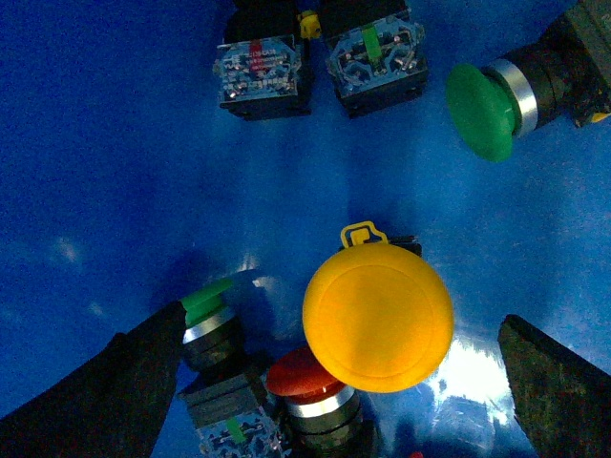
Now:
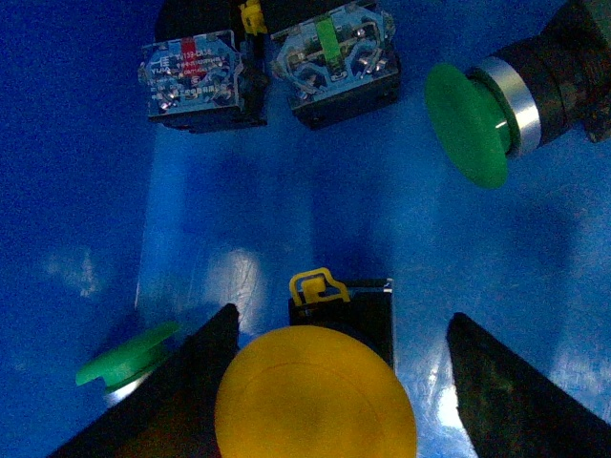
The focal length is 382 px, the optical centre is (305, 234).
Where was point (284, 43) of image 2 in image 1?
[336, 46]
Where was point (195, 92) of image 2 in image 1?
[261, 83]
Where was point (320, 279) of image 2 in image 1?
[365, 230]
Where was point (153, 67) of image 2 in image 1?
[226, 63]
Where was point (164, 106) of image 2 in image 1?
[233, 95]
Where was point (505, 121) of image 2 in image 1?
[511, 108]
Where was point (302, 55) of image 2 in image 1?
[349, 56]
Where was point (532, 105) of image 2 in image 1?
[531, 96]
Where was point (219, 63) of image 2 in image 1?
[280, 61]
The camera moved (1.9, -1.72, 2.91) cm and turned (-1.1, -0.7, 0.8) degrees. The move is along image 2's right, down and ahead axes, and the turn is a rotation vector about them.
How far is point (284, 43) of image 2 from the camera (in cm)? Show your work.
Match in image 1: (336, 46)
Lens distortion: small
Corrected for the turn = (336, 46) rotated by (1.1, 0.7, -0.8) degrees = (338, 36)
Parallax in x = 338 - 284 = 54 px
Pixels from centre = 338 - 305 = 33 px
Depth = (focal length × move right - pixels from centre × move ahead) / parallax = (382 × 1.9 - 33 × 2.91) / 54 = (725.8 - 96.03) / 54 = 629.77 / 54 = 11.7 cm
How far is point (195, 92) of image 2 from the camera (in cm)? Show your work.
Match in image 1: (261, 83)
Lens distortion: small
Corrected for the turn = (261, 83) rotated by (1.1, 0.7, -0.8) degrees = (263, 75)
Parallax in x = 263 - 195 = 68 px
Pixels from centre = 263 - 305 = -42 px
Depth = (focal length × move right - pixels from centre × move ahead) / parallax = (382 × 1.9 - (-42) × 2.91) / 68 = (725.8 - (-122.22)) / 68 = 848.02 / 68 = 12.5 cm
